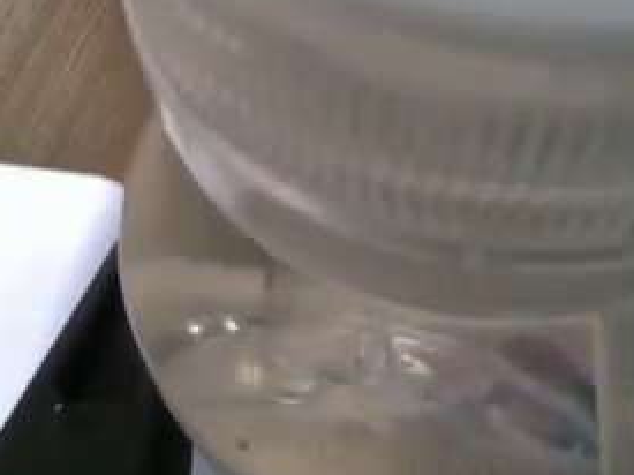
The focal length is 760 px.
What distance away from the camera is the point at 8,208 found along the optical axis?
0.16 meters

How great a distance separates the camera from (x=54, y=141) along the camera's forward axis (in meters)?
0.23

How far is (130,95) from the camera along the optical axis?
0.845 ft

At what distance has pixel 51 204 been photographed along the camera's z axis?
0.506 ft

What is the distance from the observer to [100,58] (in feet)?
0.80
